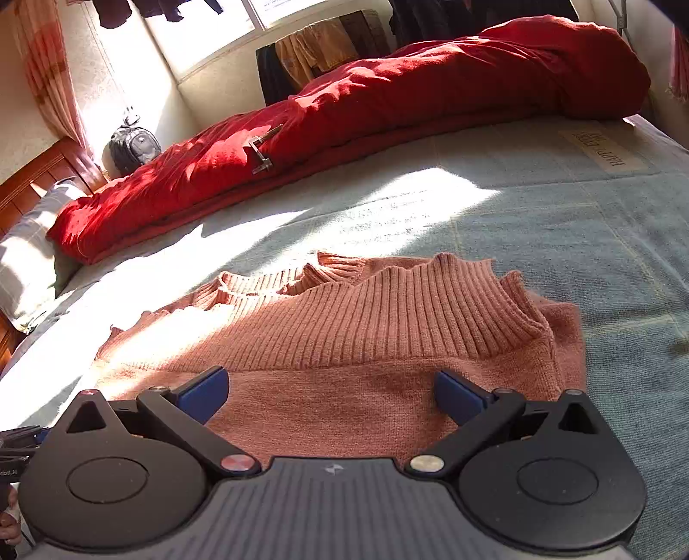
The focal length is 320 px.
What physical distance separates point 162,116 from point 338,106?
6.789 ft

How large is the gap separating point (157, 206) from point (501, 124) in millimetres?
741

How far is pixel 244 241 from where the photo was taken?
1.406ft

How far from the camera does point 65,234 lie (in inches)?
34.70

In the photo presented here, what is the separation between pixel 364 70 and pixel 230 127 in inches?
14.87

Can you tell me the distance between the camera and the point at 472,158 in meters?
0.356

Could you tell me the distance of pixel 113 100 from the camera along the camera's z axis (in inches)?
54.85

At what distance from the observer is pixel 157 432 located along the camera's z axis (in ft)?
0.239

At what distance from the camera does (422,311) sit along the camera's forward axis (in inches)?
7.39

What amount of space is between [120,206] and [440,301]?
0.910m

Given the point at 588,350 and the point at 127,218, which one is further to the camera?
the point at 127,218

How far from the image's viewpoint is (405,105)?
431mm

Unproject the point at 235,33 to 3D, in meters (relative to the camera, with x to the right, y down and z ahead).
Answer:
(-0.691, -1.860, 1.622)

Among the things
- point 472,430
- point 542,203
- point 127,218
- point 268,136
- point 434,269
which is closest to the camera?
point 472,430

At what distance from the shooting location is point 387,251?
0.285 metres

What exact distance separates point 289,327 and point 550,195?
0.279 metres

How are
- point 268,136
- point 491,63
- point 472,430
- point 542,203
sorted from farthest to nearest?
point 268,136 > point 491,63 > point 542,203 > point 472,430

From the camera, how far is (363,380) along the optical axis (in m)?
0.165

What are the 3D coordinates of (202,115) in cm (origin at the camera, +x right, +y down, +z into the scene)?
(-100.7, -139.2, 204.3)

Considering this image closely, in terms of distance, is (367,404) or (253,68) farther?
(253,68)

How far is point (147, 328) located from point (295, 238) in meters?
0.206

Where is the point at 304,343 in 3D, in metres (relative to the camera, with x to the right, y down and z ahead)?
(-0.018, 0.030, 0.202)

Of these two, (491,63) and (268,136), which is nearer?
(491,63)
